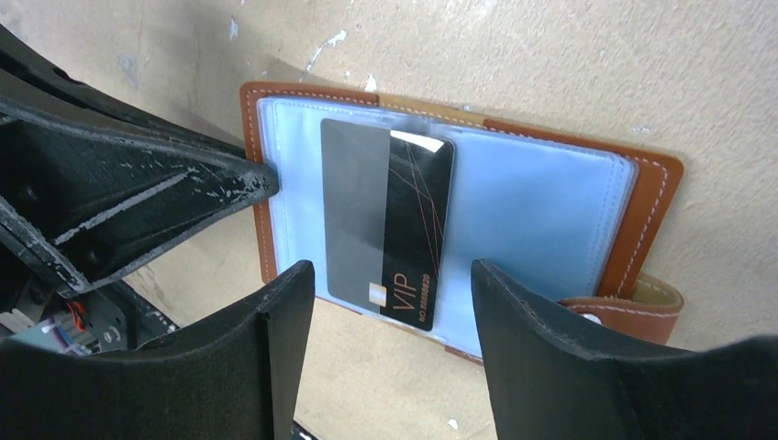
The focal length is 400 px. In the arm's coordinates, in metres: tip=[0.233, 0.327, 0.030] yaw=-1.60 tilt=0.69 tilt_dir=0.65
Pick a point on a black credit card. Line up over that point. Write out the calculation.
Black credit card: pixel (384, 167)
Where the gripper would land: (407, 254)
Offset right in the picture ≈ -0.008 m
Offset up in the picture ≈ 0.036 m
Picture right, in the arm's axes = (cos(yaw), sin(yaw)) = (cos(-1.60), sin(-1.60)) = (-0.029, -1.000)
Picture up, in the arm's axes = (-sin(yaw), cos(yaw)) = (1.000, -0.029)
Move = offset right * picture right + offset up * picture up = -0.008 * (-0.029, -1.000) + 0.036 * (1.000, -0.029) = (0.036, 0.007) m
Goal = tip + move = (0.233, 0.327) + (0.036, 0.007) = (0.269, 0.334) m
Distance to move = sqrt(0.036^2 + 0.007^2) = 0.037 m
Lined up before moving (within 0.02 m)? 0.037 >= 0.02, so no
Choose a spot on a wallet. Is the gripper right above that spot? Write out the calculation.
Wallet: pixel (539, 199)
Where the gripper would land: (407, 254)
Offset right in the picture ≈ 0.047 m
Offset up in the picture ≈ 0.030 m
Picture right, in the arm's axes = (cos(yaw), sin(yaw)) = (cos(-1.60), sin(-1.60)) = (-0.029, -1.000)
Picture up, in the arm's axes = (-sin(yaw), cos(yaw)) = (1.000, -0.029)
Move = offset right * picture right + offset up * picture up = 0.047 * (-0.029, -1.000) + 0.030 * (1.000, -0.029) = (0.029, -0.048) m
Goal = tip + move = (0.233, 0.327) + (0.029, -0.048) = (0.262, 0.279) m
Distance to move = sqrt(0.029^2 + (-0.048)^2) = 0.056 m
Lined up (within 0.02 m)? 0.056 >= 0.02, so no
